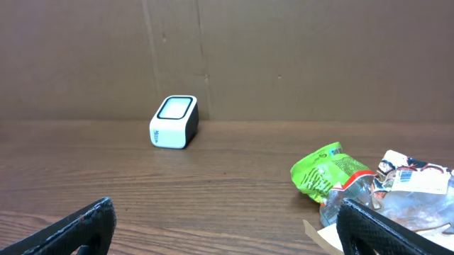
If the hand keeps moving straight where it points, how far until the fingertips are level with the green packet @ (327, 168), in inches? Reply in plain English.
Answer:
Only counting the approach direction, the green packet @ (327, 168) is forward of the fingertip plane by 8.5 inches.
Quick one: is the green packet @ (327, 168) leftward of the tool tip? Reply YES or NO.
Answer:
NO
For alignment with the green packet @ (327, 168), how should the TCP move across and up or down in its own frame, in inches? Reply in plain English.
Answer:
Aligning the claw with the green packet @ (327, 168) in the end effector's frame takes 6.0 inches to the right and 5.1 inches down.
